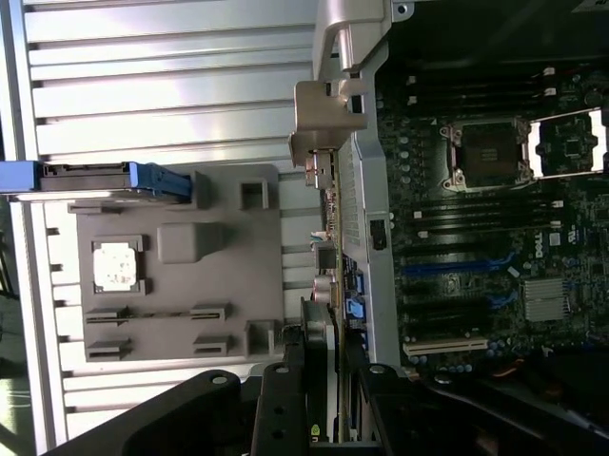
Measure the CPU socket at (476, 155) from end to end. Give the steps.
Real span ~ 8.3 cm
Edge pixels: (448, 157), (527, 152)
Apparent span = sqrt((527 - 448)**2 + (157 - 152)**2) = 79 px
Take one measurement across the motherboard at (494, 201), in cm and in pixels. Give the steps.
Real span ~ 31.0 cm
Edge pixels: (492, 70), (498, 366)
Apparent span = sqrt((498 - 492)**2 + (366 - 70)**2) = 296 px
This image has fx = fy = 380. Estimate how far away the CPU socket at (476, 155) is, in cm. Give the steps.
Depth = focal length * real span / apparent span = 380 * 8.3 / 79 = 39.9 cm
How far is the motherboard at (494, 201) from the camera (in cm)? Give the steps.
Depth = focal length * real span / apparent span = 380 * 31.0 / 296 = 39.8 cm
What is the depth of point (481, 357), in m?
0.393
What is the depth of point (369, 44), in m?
0.240
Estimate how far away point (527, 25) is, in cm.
30.9
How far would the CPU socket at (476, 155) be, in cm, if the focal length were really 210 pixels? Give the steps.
Depth = focal length * real span / apparent span = 210 * 8.3 / 79 = 22.1 cm
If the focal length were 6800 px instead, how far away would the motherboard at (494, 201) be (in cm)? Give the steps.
Depth = focal length * real span / apparent span = 6800 * 31.0 / 296 = 712.2 cm
